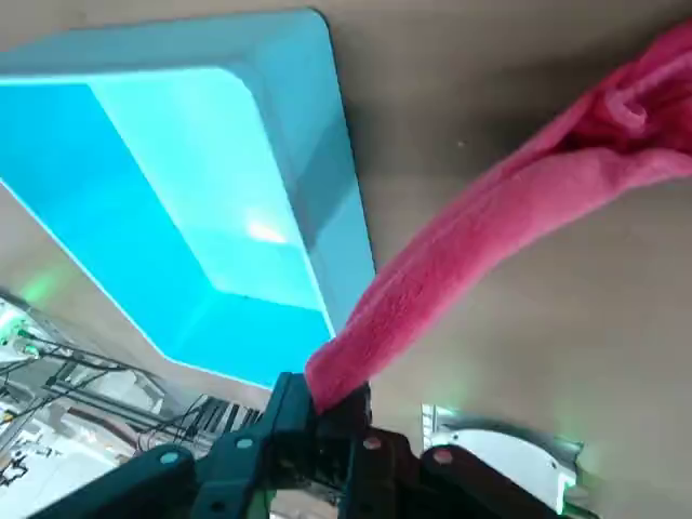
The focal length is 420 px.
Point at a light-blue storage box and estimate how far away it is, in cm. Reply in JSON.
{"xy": [194, 205], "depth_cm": 40.9}
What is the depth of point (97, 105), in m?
0.349
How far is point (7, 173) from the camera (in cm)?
30.0
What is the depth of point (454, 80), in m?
0.236
